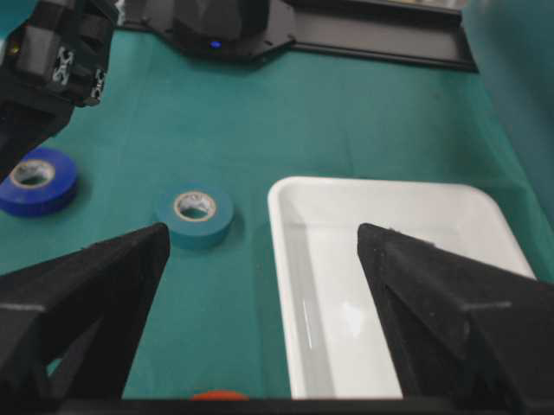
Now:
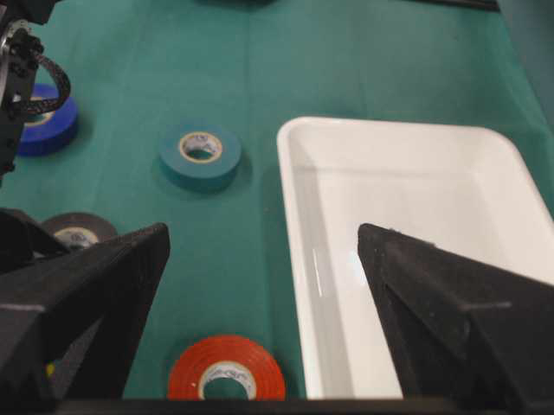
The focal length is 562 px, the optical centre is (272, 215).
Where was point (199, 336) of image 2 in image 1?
[193, 392]
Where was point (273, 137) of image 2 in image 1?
[264, 195]
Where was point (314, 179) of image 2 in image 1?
[304, 235]
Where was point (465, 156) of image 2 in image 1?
[448, 211]
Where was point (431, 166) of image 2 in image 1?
[416, 222]
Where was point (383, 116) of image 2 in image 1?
[369, 174]
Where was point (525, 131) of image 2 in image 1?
[505, 187]
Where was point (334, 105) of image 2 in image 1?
[322, 163]
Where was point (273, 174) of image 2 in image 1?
[265, 231]
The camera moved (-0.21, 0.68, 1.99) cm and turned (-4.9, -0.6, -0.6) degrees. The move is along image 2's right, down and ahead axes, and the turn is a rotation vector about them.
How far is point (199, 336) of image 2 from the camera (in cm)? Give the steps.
Same point in image 1: (193, 392)
Lens distortion: small
Without the rotation = (193, 392) rotated by (4.9, 0.6, 0.6) degrees = (199, 339)
Shift in y = 339 - 336 = 3 px, too small to triangulate
Estimated depth ≈ 38.6 cm
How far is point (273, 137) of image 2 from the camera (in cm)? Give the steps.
Same point in image 1: (264, 195)
Lens distortion: small
Without the rotation = (264, 195) rotated by (4.9, 0.6, 0.6) degrees = (270, 147)
Shift in y = 147 - 137 = 10 px
Pixels from centre = 147 - 215 = -68 px
Depth = (focal length · move down - pixels from centre · move ahead) / shift = (562 · 0.68 - (-68) · 1.99) / 10 = (382.16 - (-135.32)) / 10 = 517.48 / 10 = 51.7 cm
